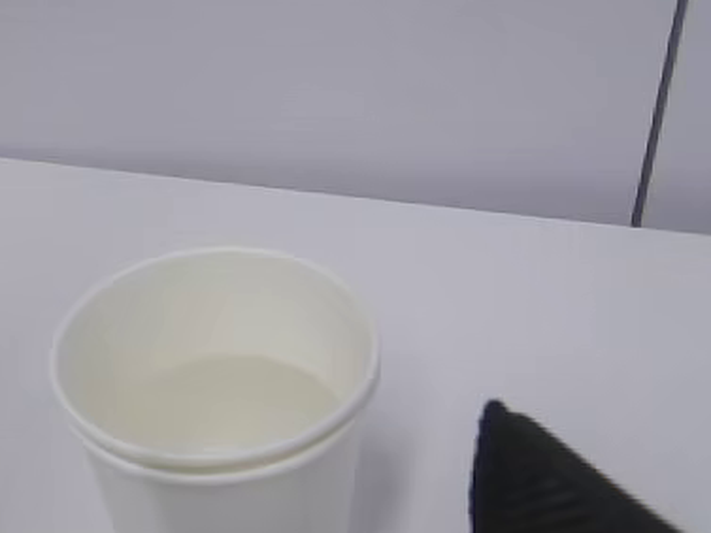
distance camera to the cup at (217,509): 19.0 cm
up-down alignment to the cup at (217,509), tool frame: 4.8 cm down
